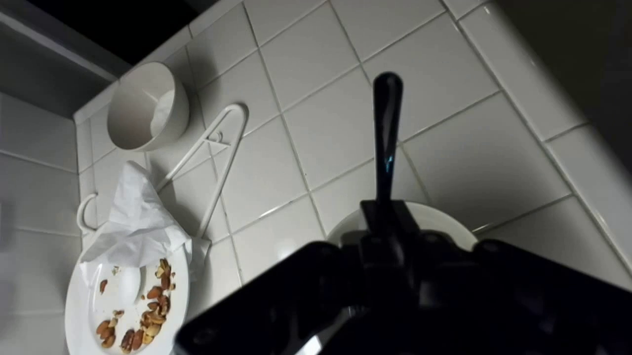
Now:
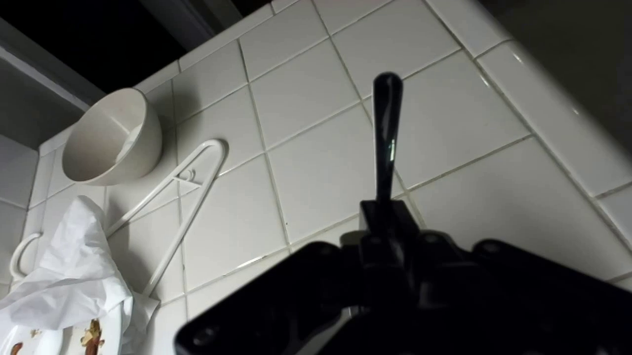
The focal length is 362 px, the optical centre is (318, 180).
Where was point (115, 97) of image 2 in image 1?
[143, 71]
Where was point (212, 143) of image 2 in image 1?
[233, 107]
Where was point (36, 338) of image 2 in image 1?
[118, 275]
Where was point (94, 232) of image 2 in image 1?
[148, 191]
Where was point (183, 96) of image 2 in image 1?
[199, 62]
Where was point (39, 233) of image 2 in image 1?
[95, 194]
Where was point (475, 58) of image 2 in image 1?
[457, 20]
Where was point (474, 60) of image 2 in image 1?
[456, 22]
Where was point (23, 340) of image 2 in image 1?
[107, 277]
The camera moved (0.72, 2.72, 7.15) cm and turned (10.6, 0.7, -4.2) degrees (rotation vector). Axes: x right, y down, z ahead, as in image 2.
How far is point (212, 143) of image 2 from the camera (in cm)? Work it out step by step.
Match in image 1: (233, 107)
Lens distortion: small
Corrected for the turn = (233, 107) rotated by (-10.6, -0.7, 4.2) degrees = (233, 169)
Disparity in y = 169 - 143 = 26 px
Pixels from centre = 169 - 180 = -11 px
Depth = (focal length × move down - pixels from centre × move ahead) / disparity = (362 × 2.72 - (-11) × 7.15) / 26 = (984.64 - (-78.65)) / 26 = 1063.29 / 26 = 40.9 cm
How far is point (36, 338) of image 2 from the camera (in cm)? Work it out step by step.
Match in image 1: (118, 275)
Lens distortion: small
Corrected for the turn = (118, 275) rotated by (-10.6, -0.7, 4.2) degrees = (89, 335)
Disparity in x = 89 - 36 = 53 px
Pixels from centre = 89 - 318 = -229 px
Depth = (focal length × move right - pixels from centre × move ahead) / disparity = (362 × 0.72 - (-229) × 7.15) / 53 = (260.64 - (-1637.35)) / 53 = 1897.99 / 53 = 35.8 cm
